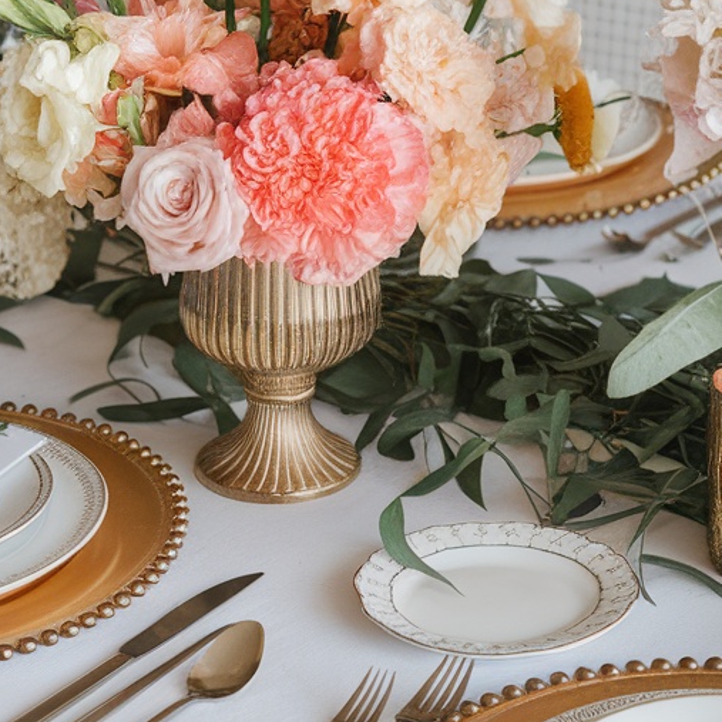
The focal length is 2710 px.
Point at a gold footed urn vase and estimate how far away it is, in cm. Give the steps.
Location: (276, 376)
Endpoints: (272, 265), (282, 504)
Span in pixels = sqrt((282 - 272)^2 + (504 - 265)^2) = 239 px
Actual span: about 14.9 cm
Distance = focal length * actual span / span in pixels = 2710 * 14.9 / 239 = 168.9 cm
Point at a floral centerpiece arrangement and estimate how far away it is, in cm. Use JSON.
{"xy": [296, 39], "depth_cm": 169.1}
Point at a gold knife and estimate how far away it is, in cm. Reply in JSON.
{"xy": [110, 667], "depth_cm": 152.4}
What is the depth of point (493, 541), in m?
1.626
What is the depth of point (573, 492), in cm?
167.6
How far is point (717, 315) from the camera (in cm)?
159.8
